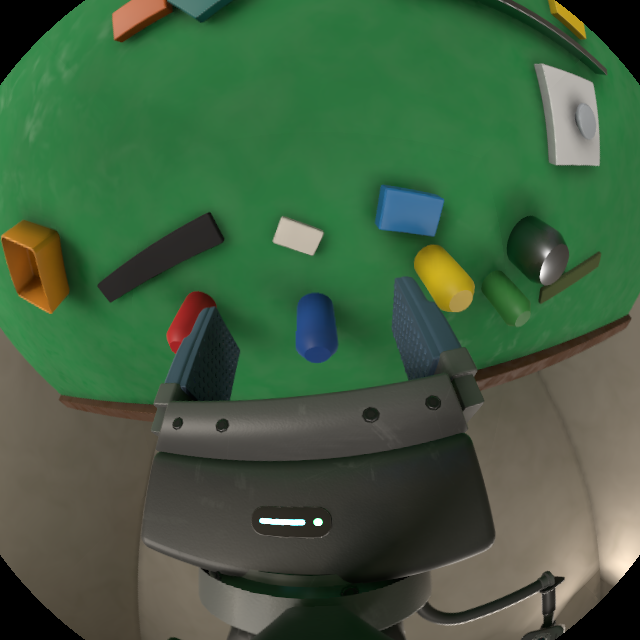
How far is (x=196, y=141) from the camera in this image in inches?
5.46

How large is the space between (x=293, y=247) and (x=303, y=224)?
2.3cm

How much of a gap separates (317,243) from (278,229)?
37 millimetres

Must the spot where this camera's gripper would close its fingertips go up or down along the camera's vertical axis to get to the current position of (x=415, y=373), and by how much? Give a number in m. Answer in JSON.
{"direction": "down", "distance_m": 0.025}

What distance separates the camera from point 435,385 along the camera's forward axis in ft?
0.202

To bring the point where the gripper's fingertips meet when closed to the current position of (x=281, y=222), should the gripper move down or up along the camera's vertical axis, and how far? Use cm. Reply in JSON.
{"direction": "up", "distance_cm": 8.2}

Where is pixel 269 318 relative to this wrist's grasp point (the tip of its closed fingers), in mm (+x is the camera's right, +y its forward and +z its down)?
(-52, 142, -1)

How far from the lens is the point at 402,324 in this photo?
11.3 centimetres

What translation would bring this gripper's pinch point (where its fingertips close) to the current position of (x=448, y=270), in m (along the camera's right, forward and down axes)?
(0.116, 0.050, -0.041)

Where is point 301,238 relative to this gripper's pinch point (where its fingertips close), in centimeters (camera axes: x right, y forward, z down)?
(-1.0, 7.1, -7.1)

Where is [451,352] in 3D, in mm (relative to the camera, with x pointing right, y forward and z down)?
(46, 75, 11)

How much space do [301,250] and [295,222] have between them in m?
0.027

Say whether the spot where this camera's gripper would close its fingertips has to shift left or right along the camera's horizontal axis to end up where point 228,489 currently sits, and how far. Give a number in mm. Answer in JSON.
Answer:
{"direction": "left", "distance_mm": 17}

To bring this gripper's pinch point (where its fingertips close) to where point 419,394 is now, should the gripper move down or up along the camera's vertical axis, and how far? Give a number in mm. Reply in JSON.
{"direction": "down", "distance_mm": 22}

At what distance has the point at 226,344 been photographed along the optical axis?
12.8 centimetres

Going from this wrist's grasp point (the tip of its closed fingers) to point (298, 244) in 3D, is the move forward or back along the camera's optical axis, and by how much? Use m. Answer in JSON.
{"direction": "forward", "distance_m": 0.075}

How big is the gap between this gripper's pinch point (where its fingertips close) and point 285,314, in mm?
143

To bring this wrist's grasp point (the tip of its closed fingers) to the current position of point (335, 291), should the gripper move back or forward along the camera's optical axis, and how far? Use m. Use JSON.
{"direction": "forward", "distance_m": 0.120}

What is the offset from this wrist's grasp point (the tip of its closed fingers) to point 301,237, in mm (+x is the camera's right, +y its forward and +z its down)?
(-9, 70, -71)

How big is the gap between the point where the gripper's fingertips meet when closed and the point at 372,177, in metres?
0.134
